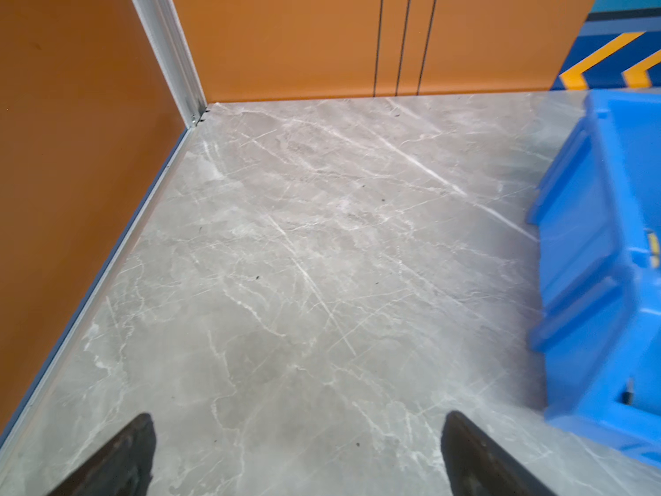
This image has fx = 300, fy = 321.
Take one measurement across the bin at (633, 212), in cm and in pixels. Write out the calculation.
Actual size ≈ 24.8 cm
Opposite edges: (631, 93), (631, 456)
Size in pixels = 456 - 93 = 363 px
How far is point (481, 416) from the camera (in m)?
0.223
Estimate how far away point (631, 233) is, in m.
0.166
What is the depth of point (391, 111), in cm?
46.3
